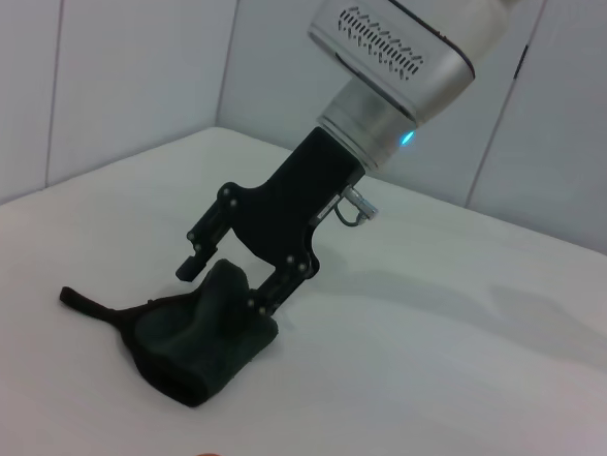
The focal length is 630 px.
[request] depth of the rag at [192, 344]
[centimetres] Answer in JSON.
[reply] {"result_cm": 41.2}
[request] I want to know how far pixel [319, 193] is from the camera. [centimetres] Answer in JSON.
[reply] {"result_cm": 41.9}
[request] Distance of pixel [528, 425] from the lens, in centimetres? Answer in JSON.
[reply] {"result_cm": 46.0}
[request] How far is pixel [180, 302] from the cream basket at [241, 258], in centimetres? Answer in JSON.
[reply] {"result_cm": null}
